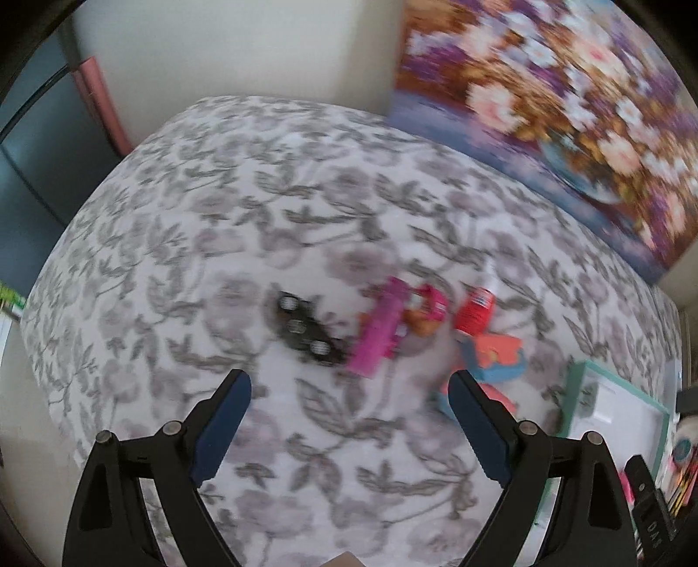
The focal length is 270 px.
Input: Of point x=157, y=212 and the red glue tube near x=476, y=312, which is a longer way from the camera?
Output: It's point x=157, y=212.
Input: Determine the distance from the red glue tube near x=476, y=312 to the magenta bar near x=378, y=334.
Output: My estimate is 95 mm.
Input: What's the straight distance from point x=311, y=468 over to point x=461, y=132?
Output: About 449 mm.
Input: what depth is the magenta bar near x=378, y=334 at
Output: The camera is 198 mm from the magenta bar near x=378, y=334.
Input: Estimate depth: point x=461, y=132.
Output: Roughly 313 mm from the viewpoint.
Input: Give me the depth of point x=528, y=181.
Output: About 309 mm from the camera.
